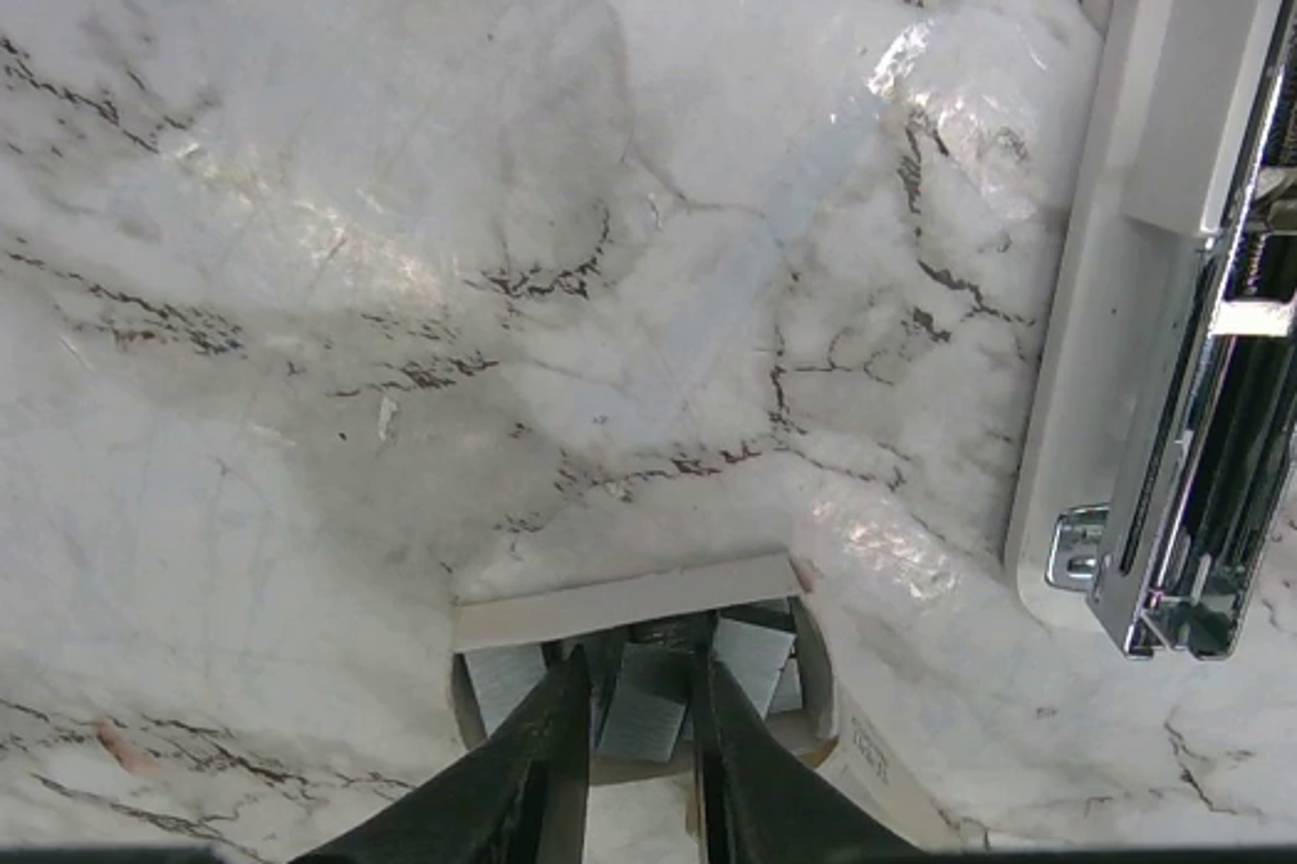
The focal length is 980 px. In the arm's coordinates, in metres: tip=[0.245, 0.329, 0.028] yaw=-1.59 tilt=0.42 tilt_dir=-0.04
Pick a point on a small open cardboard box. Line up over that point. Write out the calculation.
Small open cardboard box: pixel (624, 605)
Going straight down, the gripper lands at: (640, 669)
Gap right in the picture ≈ -0.002 m
Gap up in the picture ≈ 0.009 m
Picture right, in the arm's axes = (cos(yaw), sin(yaw)) = (cos(-1.59), sin(-1.59)) = (-0.019, -1.000)
Picture up, in the arm's axes = (-sin(yaw), cos(yaw)) = (1.000, -0.019)
Move = gap right × picture right + gap up × picture up = -0.002 × (-0.019, -1.000) + 0.009 × (1.000, -0.019) = (0.009, 0.002) m
Target = tip + move = (0.245, 0.329) + (0.009, 0.002) = (0.254, 0.331) m
Distance to move = √(0.009² + 0.002²) = 0.009 m
Already lined up (within 0.02 m)? 0.009 < 0.02, so yes
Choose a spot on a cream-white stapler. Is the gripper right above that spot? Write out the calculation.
Cream-white stapler: pixel (1169, 328)
Going straight down, the gripper lands at: (640, 669)
Gap right in the picture ≈ 0.066 m
Gap up in the picture ≈ 0.056 m
Picture right, in the arm's axes = (cos(yaw), sin(yaw)) = (cos(-1.59), sin(-1.59)) = (-0.019, -1.000)
Picture up, in the arm's axes = (-sin(yaw), cos(yaw)) = (1.000, -0.019)
Move = gap right × picture right + gap up × picture up = 0.066 × (-0.019, -1.000) + 0.056 × (1.000, -0.019) = (0.055, -0.067) m
Target = tip + move = (0.245, 0.329) + (0.055, -0.067) = (0.300, 0.262) m
Distance to move = √(0.055² + (-0.067)²) = 0.087 m
Lined up (within 0.02 m)? 0.087 ≥ 0.02, so no
